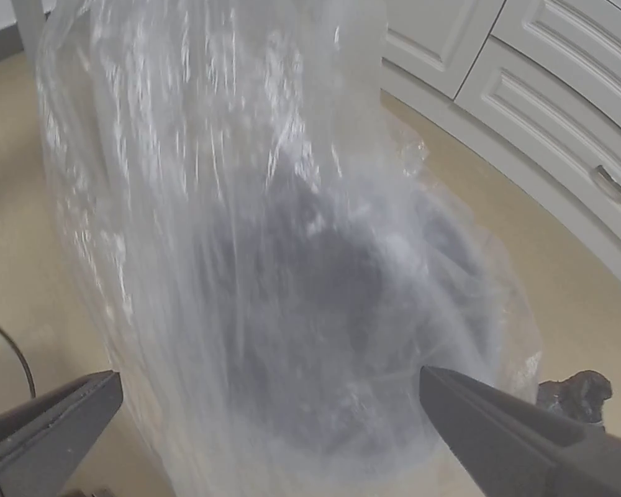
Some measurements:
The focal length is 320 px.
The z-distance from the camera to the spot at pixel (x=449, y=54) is 63.4 centimetres.
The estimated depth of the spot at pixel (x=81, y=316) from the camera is 35.3 centimetres.
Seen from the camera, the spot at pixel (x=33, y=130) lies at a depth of 48.5 centimetres.
